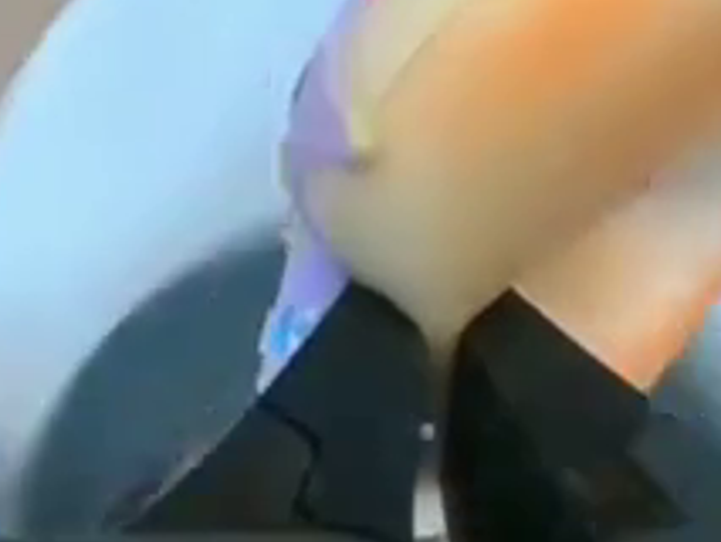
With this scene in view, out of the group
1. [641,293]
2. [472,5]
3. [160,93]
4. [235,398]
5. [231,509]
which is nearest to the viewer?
[231,509]

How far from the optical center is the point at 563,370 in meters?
0.084

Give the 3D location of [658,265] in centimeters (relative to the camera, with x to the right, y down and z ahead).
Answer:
(3.2, -0.1, 12.1)

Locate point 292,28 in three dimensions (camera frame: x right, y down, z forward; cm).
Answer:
(-2.1, -7.4, 32.9)

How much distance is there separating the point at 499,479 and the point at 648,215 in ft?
0.144

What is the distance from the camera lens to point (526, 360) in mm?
85

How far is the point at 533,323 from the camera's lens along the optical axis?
0.093 metres

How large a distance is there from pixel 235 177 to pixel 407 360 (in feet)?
0.807

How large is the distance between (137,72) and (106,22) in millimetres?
22

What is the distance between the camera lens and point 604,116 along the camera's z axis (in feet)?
0.326

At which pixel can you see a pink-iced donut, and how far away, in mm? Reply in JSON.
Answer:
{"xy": [600, 86], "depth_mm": 98}

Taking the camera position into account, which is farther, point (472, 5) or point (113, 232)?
point (113, 232)

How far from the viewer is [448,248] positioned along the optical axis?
0.097 meters

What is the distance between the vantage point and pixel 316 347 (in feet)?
0.284

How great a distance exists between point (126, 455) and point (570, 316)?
191mm

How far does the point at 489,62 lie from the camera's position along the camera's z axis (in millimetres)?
95

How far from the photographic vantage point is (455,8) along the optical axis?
9.5 cm

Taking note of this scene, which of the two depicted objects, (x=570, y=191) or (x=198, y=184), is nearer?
(x=570, y=191)
